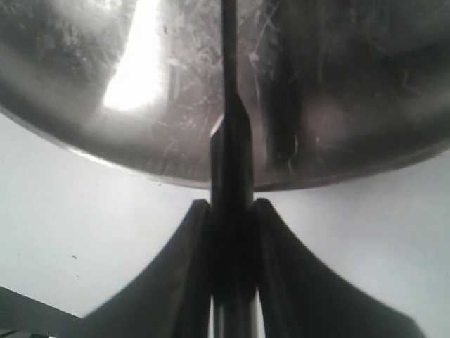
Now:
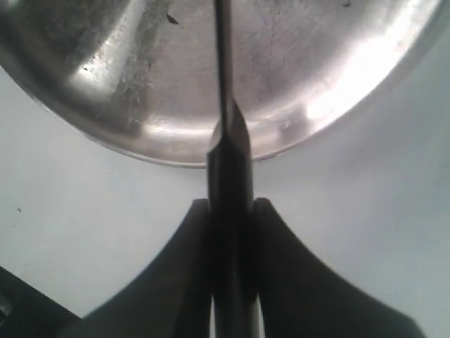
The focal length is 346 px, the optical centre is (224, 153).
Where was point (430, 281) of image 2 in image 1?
out of view
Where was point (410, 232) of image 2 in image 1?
out of view
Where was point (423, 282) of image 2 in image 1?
out of view
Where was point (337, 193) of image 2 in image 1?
out of view
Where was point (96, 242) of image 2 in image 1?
hidden
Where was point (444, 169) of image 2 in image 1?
out of view
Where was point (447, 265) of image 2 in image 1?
out of view
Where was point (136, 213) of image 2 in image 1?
hidden
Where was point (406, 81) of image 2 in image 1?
out of view
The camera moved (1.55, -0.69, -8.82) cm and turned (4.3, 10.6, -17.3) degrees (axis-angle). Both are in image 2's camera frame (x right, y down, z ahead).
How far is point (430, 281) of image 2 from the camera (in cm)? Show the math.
Same point in image 1: out of view, so can't triangulate
Depth by eye ≈ 19.7 cm
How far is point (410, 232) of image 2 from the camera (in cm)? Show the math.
Same point in image 1: out of view, so can't triangulate
Depth by eye ≈ 19.2 cm
